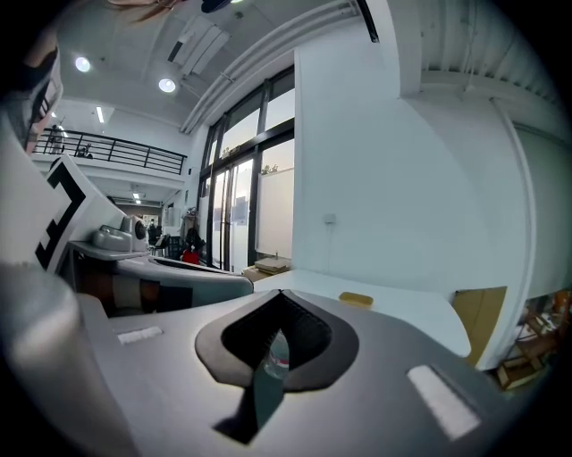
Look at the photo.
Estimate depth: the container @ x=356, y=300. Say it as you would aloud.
two feet

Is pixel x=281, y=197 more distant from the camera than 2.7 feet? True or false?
true

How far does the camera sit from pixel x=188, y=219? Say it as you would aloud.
nine feet

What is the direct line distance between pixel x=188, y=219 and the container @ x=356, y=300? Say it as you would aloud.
twelve feet

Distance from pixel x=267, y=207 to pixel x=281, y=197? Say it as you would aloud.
one foot

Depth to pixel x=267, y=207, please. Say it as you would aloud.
seven feet

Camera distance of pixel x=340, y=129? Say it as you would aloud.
three feet

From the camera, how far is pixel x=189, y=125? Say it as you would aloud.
eleven feet

